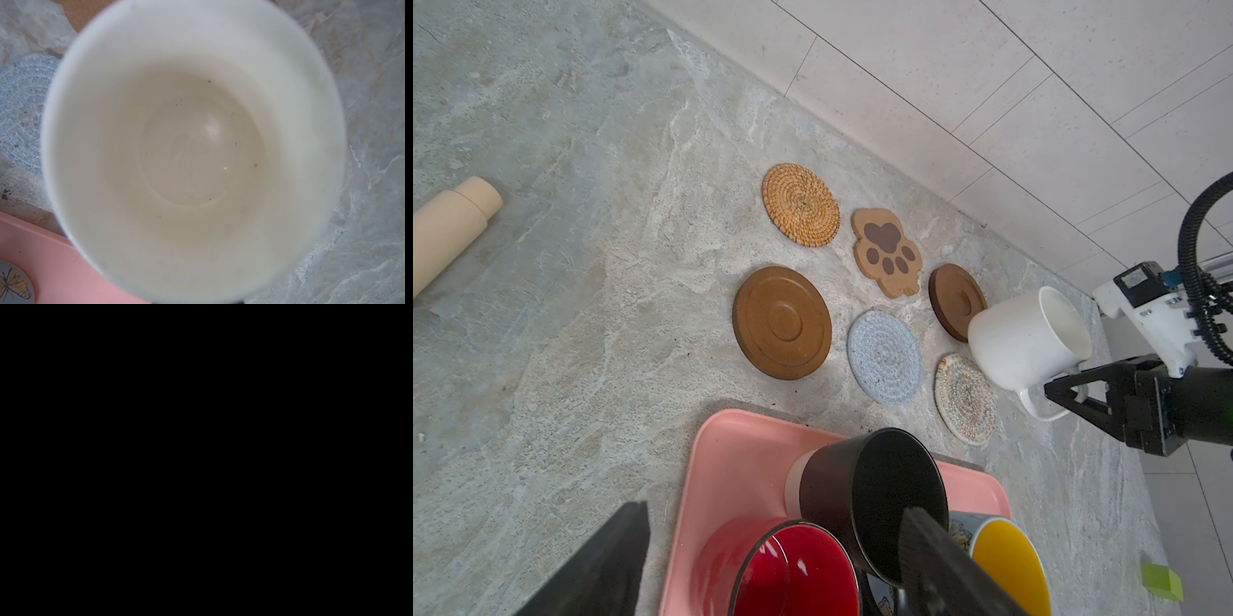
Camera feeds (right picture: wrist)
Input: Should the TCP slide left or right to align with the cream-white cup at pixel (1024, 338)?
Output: right
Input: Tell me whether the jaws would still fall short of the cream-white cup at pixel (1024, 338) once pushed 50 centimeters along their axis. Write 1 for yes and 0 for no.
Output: 0
